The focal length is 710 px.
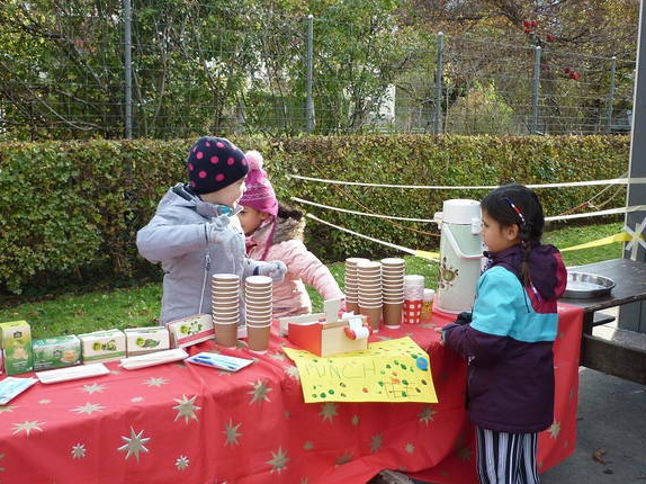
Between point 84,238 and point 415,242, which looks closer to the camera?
point 84,238

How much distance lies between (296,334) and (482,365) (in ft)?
2.30

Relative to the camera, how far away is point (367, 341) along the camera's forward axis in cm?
266

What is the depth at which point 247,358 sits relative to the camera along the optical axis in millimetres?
2454

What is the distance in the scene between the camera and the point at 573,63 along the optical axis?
14819mm

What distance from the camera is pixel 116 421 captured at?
2.00m

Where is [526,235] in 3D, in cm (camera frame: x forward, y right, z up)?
(260, 75, 2)

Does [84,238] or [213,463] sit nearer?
[213,463]

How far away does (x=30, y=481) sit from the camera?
188 centimetres

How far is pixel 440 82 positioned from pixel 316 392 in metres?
8.67

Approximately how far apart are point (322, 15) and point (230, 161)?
7.64m

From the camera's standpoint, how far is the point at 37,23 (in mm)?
7490

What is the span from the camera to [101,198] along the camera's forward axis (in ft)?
22.0

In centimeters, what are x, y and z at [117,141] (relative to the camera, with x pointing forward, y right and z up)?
(681, -196, 96)

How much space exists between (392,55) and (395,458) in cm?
837

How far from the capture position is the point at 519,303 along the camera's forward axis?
253cm

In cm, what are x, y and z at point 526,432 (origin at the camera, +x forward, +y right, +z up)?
(260, 76, -71)

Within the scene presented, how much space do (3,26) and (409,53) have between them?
217 inches

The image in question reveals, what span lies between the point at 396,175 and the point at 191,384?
7395 mm

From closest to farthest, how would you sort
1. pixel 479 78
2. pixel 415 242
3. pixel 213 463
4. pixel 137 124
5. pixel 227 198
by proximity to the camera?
pixel 213 463, pixel 227 198, pixel 137 124, pixel 415 242, pixel 479 78

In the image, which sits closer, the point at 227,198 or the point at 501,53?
the point at 227,198

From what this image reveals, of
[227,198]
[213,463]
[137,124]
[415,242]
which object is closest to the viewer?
[213,463]

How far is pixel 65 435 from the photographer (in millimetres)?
1926
